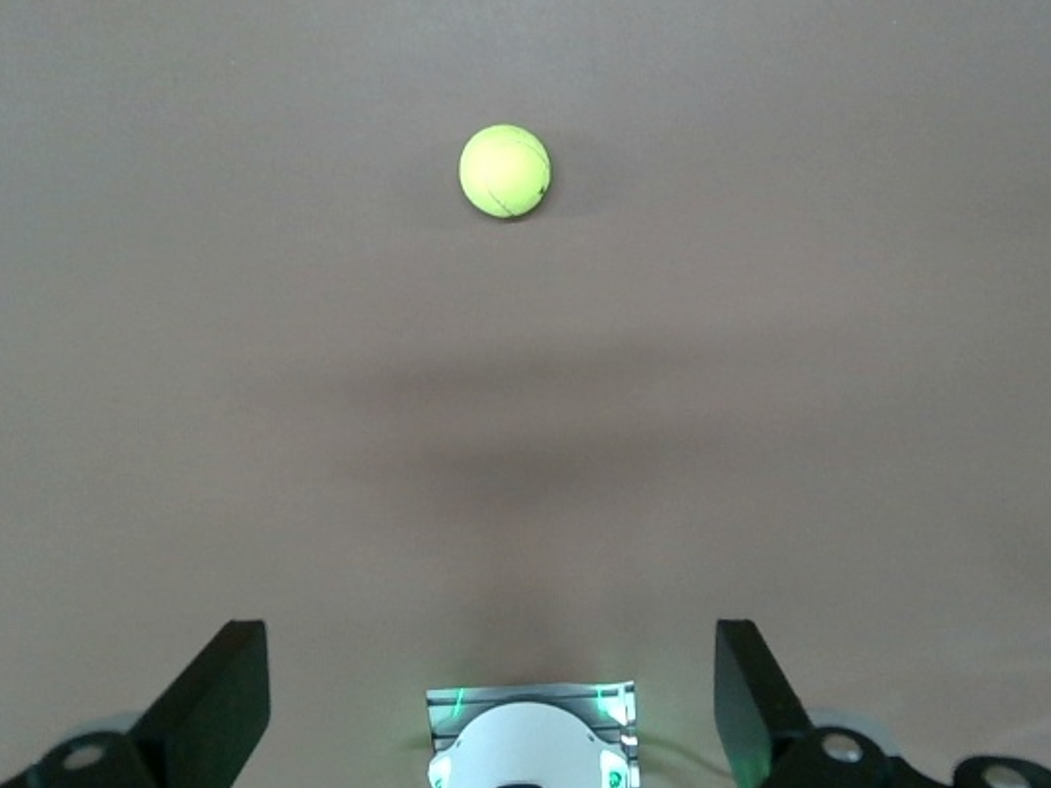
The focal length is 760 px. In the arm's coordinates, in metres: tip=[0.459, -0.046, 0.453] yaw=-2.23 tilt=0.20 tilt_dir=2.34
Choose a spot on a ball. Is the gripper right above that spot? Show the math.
Ball: at (506, 171)
Where the gripper would land: (543, 261)
Error right in the image ≈ -0.024 m
Error up in the image ≈ 0.073 m
Image right, in the arm's axes = (cos(yaw), sin(yaw)) = (cos(-2.23), sin(-2.23)) = (-0.612, -0.790)
Image up, in the arm's axes = (-sin(yaw), cos(yaw)) = (0.790, -0.612)
Move = error right × image right + error up × image up = -0.024 × (-0.612, -0.790) + 0.073 × (0.790, -0.612) = (0.072, -0.026) m
Goal = tip + move = (0.459, -0.046) + (0.072, -0.026) = (0.531, -0.072) m
Distance to move = √(0.072² + (-0.026)²) = 0.077 m
Lined up (within 0.02 m)? 0.077 ≥ 0.02, so no
